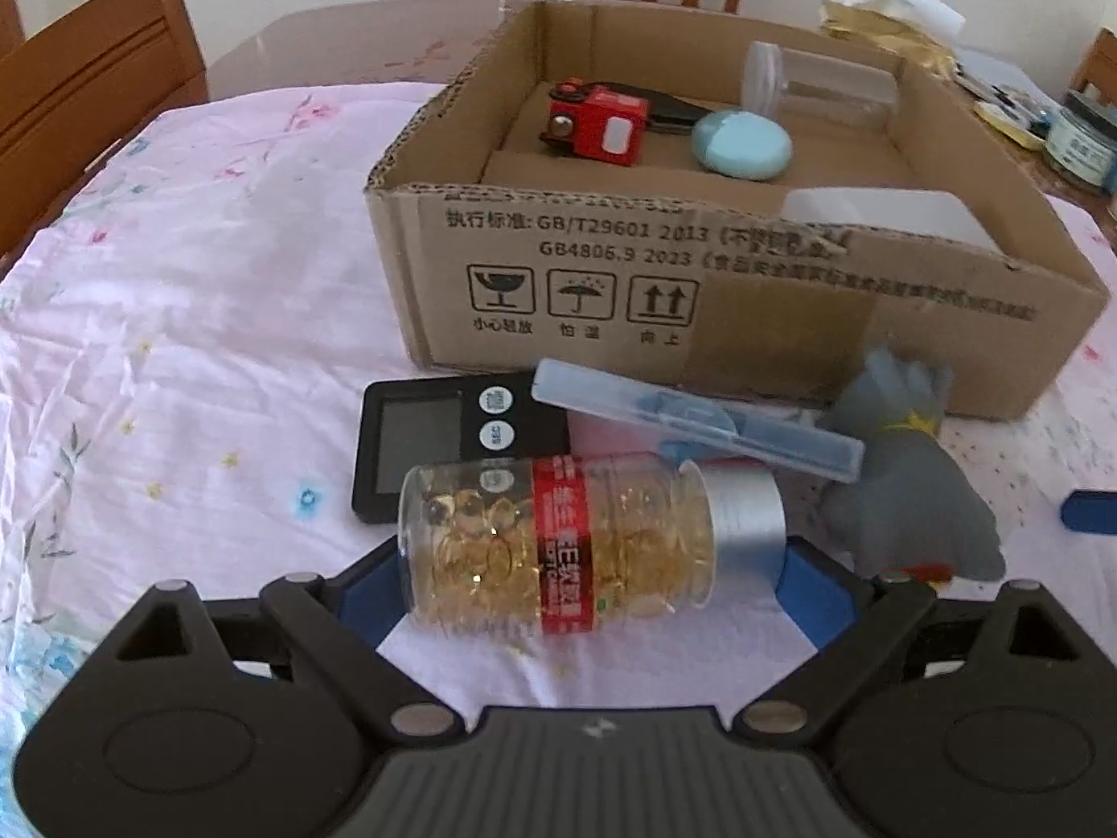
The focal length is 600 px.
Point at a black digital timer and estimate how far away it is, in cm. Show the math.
Pixel: (455, 417)
Edge pixels: (356, 454), (569, 439)
Size in the image = √((569 − 356)² + (454 − 439)²) = 214 px
True size ≈ 6.8 cm
Depth = focal length × true size / size in the image = 600 × 6.8 / 214 = 19.1 cm
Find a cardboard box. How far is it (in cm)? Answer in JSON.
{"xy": [661, 269], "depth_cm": 16.5}
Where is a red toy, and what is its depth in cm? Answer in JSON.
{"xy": [594, 120], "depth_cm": 25.5}
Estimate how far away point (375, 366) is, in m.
0.207
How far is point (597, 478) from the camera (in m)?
0.139
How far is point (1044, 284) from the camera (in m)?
0.150
